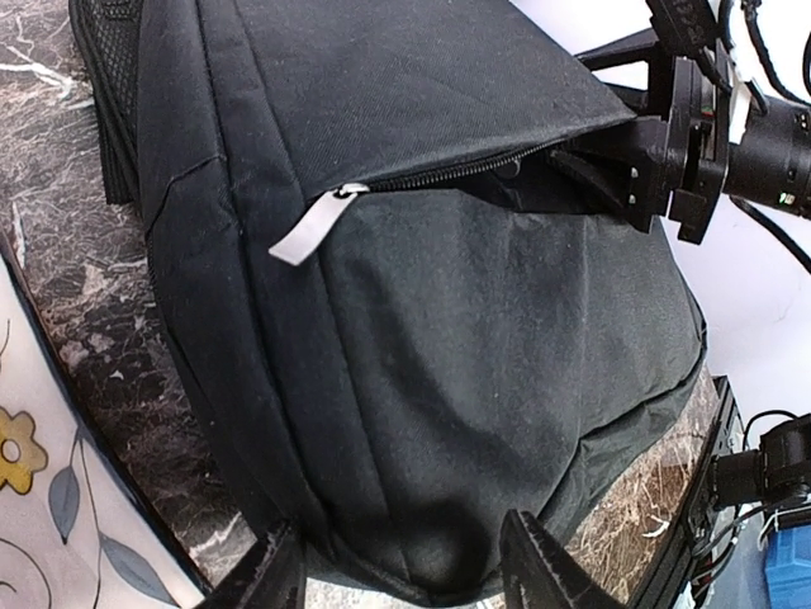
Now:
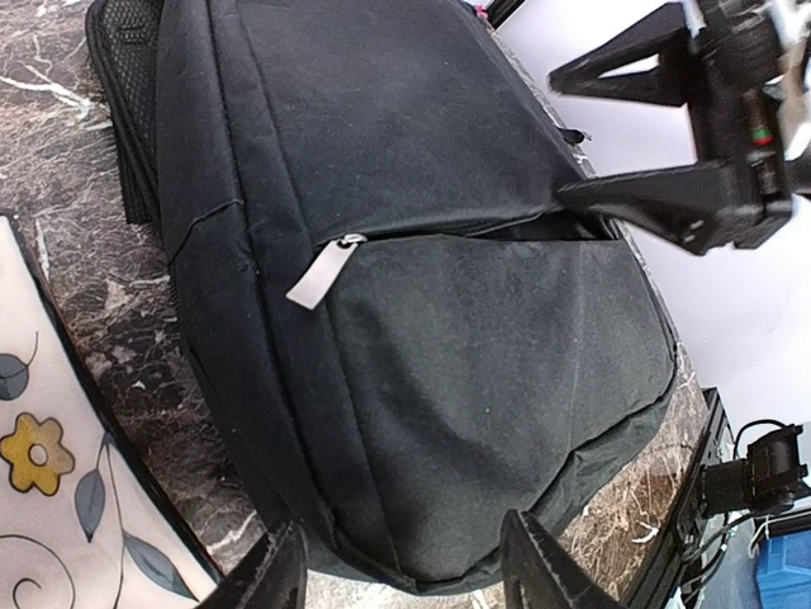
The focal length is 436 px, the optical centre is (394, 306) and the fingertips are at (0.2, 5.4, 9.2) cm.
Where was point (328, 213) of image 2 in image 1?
[323, 162]
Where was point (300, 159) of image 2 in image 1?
[290, 112]
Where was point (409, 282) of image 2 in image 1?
[418, 242]
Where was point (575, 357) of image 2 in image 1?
[582, 338]
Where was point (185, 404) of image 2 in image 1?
[166, 395]
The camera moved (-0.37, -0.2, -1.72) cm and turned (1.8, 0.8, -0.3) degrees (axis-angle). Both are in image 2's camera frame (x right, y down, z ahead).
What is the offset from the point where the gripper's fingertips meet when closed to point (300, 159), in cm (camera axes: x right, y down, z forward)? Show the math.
In image 1: (290, 112)
Lens distortion: too large to triangulate
Depth ≈ 13.8 cm
Right of the camera ≈ -3.1 cm
Down from the camera ≈ -4.9 cm
Offset = (right, down, depth) − fingertips = (-3.1, -4.9, 13.8) − (0.2, 5.4, 9.2) = (-3.3, -10.3, 4.6) cm
Is that point where the fingertips would close? no
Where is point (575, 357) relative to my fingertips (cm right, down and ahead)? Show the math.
In image 1: (582, 338)
Lens distortion: small
With the camera's turn undone = (582, 338) rotated by (-1.8, -0.8, 0.3) degrees = (575, 353)
Shift in y = 353 − 357 = -4 px, too small to triangulate
Depth ≈ 18.1 cm
Right of the camera ≈ 8.1 cm
Down from the camera ≈ 2.3 cm
Offset = (right, down, depth) − fingertips = (8.1, 2.3, 18.1) − (0.2, 5.4, 9.2) = (7.9, -3.1, 8.9) cm
Is that point where the fingertips would close? no
